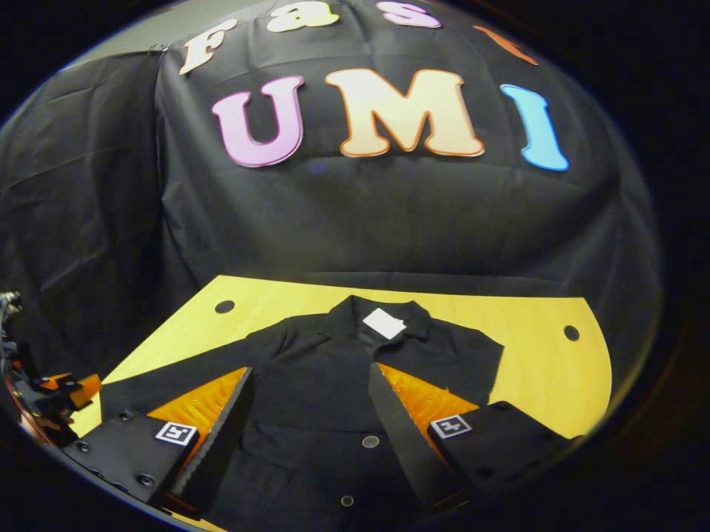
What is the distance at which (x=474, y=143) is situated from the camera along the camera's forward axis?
0.496 meters

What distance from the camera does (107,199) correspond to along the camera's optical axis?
47.5cm

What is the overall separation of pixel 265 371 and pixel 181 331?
278 mm

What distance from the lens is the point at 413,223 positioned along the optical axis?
2.095 feet

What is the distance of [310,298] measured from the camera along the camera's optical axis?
57.0 centimetres

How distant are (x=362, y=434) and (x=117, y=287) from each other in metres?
0.963

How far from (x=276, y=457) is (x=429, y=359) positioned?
29.3cm

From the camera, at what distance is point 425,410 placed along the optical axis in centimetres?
8.8

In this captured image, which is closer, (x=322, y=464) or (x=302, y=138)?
(x=322, y=464)

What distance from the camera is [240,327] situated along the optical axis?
0.465 meters

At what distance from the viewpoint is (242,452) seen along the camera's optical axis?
20.0cm

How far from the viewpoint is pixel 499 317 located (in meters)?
0.473

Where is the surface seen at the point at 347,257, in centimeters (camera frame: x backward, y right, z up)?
(-72.0, -2.2, 2.9)

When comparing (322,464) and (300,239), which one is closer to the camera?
(322,464)

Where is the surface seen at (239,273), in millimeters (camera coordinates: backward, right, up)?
(-807, -410, -22)

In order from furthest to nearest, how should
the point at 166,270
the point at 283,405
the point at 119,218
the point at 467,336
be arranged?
1. the point at 166,270
2. the point at 119,218
3. the point at 467,336
4. the point at 283,405

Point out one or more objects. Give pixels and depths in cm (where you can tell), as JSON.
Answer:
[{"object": "black button-front jacket", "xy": [316, 384], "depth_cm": 31.8}, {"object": "yellow table", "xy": [538, 369]}]

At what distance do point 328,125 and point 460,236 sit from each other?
47.2cm
